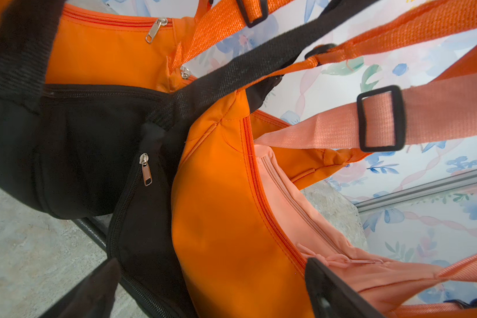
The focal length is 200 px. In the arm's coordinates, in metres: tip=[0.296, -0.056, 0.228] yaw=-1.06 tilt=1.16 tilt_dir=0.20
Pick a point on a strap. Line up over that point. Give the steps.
Strap: at (442, 123)
Spot straight below the gripper: (111, 284)
Offset right in the picture ≈ 0.131 m
Offset up in the picture ≈ 0.084 m
Picture right, in the arm's axes = (cos(yaw), sin(yaw)) = (cos(-1.06), sin(-1.06)) = (0.489, -0.872)
Picture up, in the arm's axes = (-sin(yaw), cos(yaw)) = (0.872, 0.489)
Move = offset right * picture right + offset up * picture up = 0.131 * (0.489, -0.872) + 0.084 * (0.872, 0.489) = (0.137, -0.073) m
New position = tip + move = (0.296, -0.056) + (0.137, -0.073) = (0.433, -0.129) m
Length of the move = sqrt(0.137^2 + (-0.073)^2) = 0.155 m
Lined up to begin with (within 0.02 m)? 0.155 >= 0.02, so no
